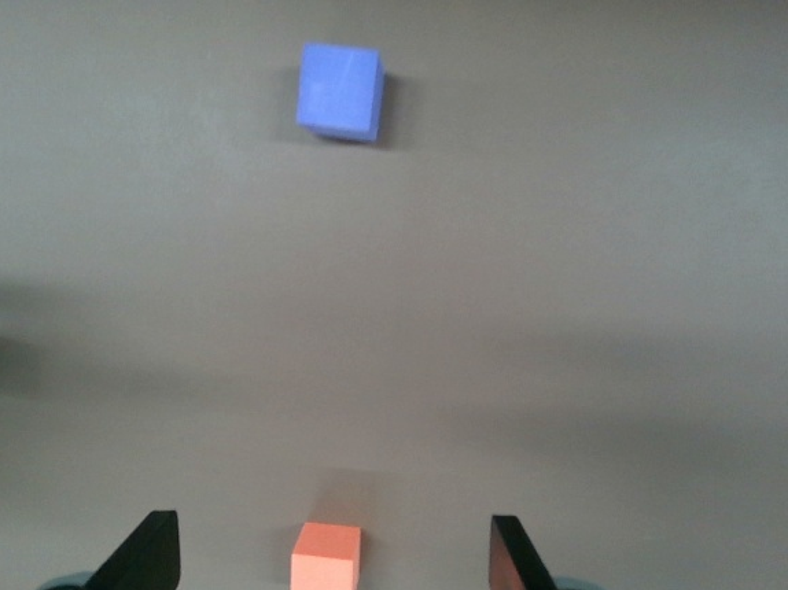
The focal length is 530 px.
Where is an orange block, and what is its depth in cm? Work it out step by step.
Position in the image: (326, 565)
Edges: (290, 565), (359, 572)
Apparent size = sqrt((359 - 290)**2 + (572 - 565)**2) = 69 px
Actual size ~ 6.9 cm
Distance = focal length * actual size / apparent size = 530 * 6.9 / 69 = 53.0 cm
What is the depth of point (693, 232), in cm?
46.8
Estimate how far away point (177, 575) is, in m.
0.153
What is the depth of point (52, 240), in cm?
52.4
